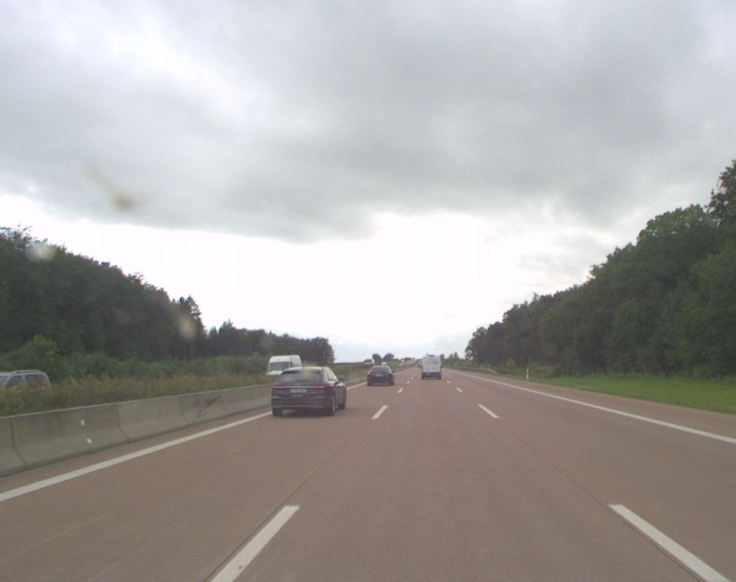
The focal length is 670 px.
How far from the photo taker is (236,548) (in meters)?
5.56

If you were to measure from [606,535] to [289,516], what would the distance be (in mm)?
3116

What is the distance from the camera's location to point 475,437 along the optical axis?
13.6 metres

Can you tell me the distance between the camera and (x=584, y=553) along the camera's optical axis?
5130 millimetres

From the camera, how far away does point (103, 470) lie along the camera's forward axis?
10.1 m

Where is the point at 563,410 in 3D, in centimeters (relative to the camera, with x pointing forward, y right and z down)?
(2068, 630, 378)

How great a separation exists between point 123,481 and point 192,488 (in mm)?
1297

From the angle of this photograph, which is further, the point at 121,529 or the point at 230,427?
the point at 230,427

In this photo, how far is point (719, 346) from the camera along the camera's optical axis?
62851mm

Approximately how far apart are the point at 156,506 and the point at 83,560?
213cm

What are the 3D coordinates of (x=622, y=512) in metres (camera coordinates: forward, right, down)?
(6.48, 2.62, 2.22)

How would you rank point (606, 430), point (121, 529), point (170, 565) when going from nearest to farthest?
point (170, 565) → point (121, 529) → point (606, 430)

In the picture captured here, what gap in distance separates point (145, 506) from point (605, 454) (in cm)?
718

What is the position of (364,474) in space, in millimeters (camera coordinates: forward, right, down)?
(9159, -12, 2536)

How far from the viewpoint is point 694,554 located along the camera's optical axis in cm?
492

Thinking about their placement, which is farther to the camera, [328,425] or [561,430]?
[328,425]

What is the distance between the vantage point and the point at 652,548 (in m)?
5.14

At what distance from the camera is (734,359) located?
64.2 m

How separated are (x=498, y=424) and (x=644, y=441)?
15.2 ft

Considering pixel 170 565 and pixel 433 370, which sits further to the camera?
pixel 433 370

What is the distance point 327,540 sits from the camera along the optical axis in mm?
5771

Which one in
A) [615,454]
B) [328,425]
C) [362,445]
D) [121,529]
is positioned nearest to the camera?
[121,529]

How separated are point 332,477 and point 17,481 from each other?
14.1ft
